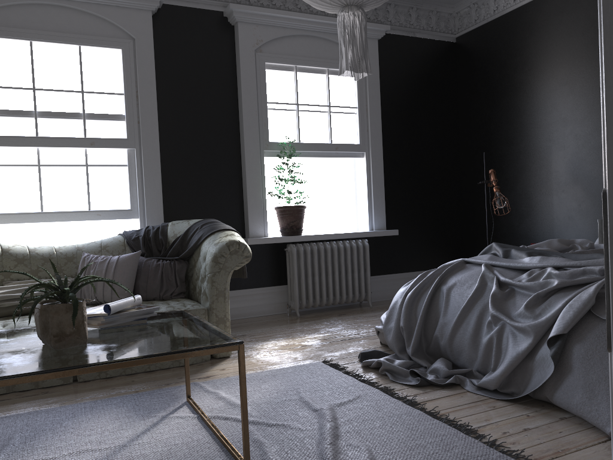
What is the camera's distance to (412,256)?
7103 mm

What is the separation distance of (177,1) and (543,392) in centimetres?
519

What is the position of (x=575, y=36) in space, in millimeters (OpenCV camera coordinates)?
(2913, -2212, 5747)

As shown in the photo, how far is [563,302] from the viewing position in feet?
9.41

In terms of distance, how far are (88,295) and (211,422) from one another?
217 centimetres

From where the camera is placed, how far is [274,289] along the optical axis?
6.22m

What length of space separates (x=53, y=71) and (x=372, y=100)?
3612 millimetres

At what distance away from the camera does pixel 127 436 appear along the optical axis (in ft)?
8.90

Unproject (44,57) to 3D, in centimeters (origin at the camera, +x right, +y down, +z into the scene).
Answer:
(-252, -176, 510)

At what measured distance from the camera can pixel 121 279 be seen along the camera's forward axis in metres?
4.46

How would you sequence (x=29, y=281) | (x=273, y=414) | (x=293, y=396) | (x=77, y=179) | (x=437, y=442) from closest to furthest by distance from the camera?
(x=437, y=442)
(x=273, y=414)
(x=293, y=396)
(x=29, y=281)
(x=77, y=179)

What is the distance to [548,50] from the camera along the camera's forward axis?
6.07 m

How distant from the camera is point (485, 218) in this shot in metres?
7.10

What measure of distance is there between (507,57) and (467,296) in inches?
168

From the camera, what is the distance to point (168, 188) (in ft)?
18.7

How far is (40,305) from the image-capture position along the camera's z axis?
226cm

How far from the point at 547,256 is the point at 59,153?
177 inches

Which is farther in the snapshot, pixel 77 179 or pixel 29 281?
pixel 77 179

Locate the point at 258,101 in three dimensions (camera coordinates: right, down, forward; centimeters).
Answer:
(-54, -158, 603)

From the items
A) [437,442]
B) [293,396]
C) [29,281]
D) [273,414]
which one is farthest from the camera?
[29,281]

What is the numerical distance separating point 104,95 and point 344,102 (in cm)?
278

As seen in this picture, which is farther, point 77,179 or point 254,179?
point 254,179

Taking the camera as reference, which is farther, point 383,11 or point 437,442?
point 383,11
